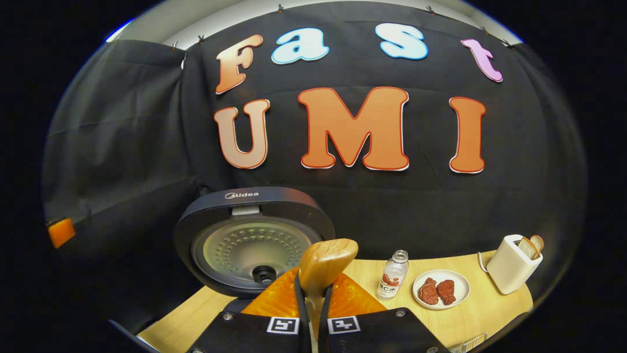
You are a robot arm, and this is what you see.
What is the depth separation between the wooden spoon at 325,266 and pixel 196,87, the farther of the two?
65.0 cm.

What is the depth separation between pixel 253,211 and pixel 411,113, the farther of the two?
34.7 cm.

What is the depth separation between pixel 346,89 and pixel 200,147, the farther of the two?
25.3 cm.

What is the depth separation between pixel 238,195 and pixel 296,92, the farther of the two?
42.3 cm.

